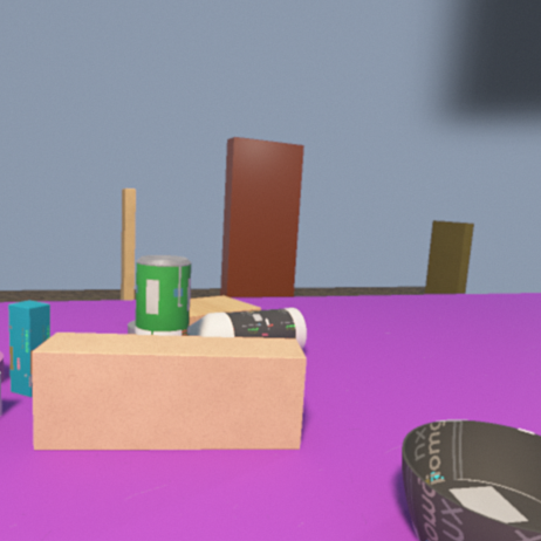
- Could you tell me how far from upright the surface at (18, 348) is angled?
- 0°
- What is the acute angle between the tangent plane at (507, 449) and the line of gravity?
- 11°
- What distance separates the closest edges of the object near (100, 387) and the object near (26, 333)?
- 2 inches
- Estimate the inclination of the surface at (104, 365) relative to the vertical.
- 0°
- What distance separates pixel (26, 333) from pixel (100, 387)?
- 5 inches
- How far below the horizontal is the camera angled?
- 8°
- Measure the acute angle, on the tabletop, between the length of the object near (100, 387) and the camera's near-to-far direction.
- 84°
